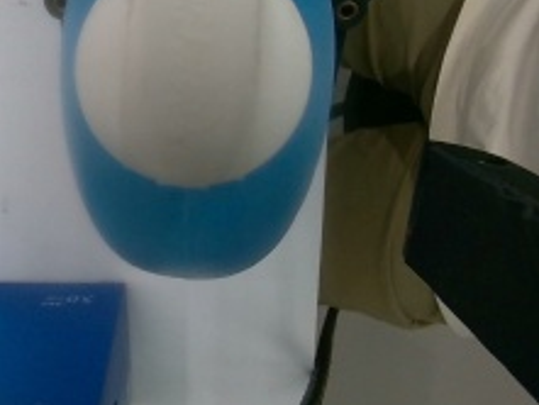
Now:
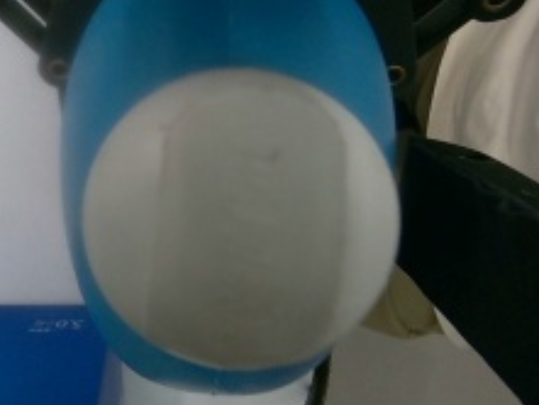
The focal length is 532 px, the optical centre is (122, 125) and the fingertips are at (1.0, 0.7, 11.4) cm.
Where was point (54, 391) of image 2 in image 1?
[65, 357]
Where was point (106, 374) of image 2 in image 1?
[115, 344]
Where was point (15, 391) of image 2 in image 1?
[28, 356]
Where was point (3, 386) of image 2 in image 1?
[16, 352]
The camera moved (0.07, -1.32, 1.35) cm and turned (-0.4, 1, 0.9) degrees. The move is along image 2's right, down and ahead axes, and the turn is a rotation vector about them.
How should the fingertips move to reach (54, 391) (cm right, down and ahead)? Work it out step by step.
Same point in image 1: (65, 357)
Lens distortion: small
With the camera's turn undone = (65, 357) rotated by (0.4, -1, -0.9) degrees = (59, 354)
Shift in y = 354 - 391 = -37 px
Pixels from centre = 354 - 125 = 229 px
Depth = (focal length × move down - pixels from centre × move ahead) / shift = (532 × (-1.32) - 229 × 1.35) / (-37) = (-702.24 - 309.15) / (-37) = -1011.39 / (-37) = 27.3 cm
Right of the camera ≈ -3.5 cm
Down from the camera ≈ 13.8 cm
From the fingertips = (right, down, depth) - fingertips = (-3.5, 13.8, 27.3) - (1.0, 0.7, 11.4) = (-4.5, 13.1, 15.9) cm
Between the fingers? no
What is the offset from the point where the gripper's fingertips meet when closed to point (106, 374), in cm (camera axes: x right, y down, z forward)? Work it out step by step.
Same point in image 1: (115, 344)
Lens distortion: small
With the camera's turn undone = (115, 344) rotated by (0.4, -1, -0.9) degrees = (109, 340)
Shift in y = 340 - 374 = -34 px
Pixels from centre = 340 - 125 = 215 px
Depth = (focal length × move down - pixels from centre × move ahead) / shift = (532 × (-1.32) - 215 × 1.35) / (-34) = (-702.24 - 290.25) / (-34) = -992.49 / (-34) = 29.2 cm
Right of the camera = (x - centre x) × depth / focal length = (106 - 122) × 29.2 / 532 = -0.9 cm
Down from the camera = (y - centre y) × depth / focal length = (374 - 125) × 29.2 / 532 = 13.7 cm
From the fingertips = (right, down, depth) - fingertips = (-0.9, 13.7, 29.2) - (1.0, 0.7, 11.4) = (-1.9, 13.0, 17.8) cm
Between the fingers? no
